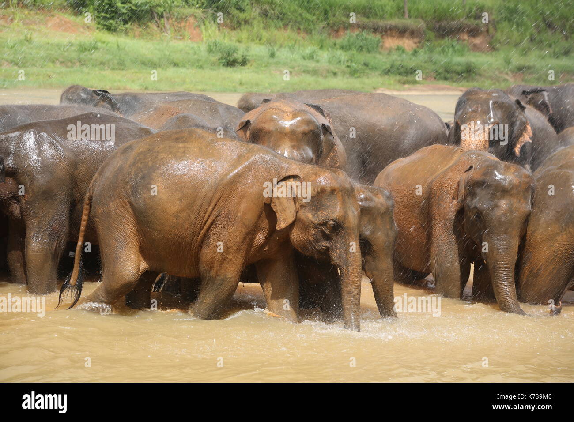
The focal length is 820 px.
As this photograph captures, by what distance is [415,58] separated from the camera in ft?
94.3

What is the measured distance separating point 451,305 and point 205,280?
2.60 metres

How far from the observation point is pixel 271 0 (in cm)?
2872

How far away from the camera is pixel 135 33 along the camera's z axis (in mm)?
24422

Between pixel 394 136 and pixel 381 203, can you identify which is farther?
pixel 394 136

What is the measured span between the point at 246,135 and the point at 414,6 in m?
25.7

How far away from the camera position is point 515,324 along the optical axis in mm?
7203

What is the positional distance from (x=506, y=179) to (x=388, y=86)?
16.5 meters

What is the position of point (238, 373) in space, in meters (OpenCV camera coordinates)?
(-0.33, 1.10, 5.58)

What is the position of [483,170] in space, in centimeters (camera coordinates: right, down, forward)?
(181, -38, 757)

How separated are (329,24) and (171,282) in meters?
23.5

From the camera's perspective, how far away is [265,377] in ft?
18.2

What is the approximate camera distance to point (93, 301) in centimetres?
683

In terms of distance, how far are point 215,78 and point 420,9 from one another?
15252 millimetres

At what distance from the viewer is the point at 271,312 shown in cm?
680

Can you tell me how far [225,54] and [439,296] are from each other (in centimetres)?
1652

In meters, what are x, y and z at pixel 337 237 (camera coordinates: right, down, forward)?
(0.39, 0.20, 6.38)

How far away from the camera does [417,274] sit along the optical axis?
9.09 meters

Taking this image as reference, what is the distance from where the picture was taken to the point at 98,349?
233 inches

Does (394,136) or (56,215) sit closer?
(56,215)
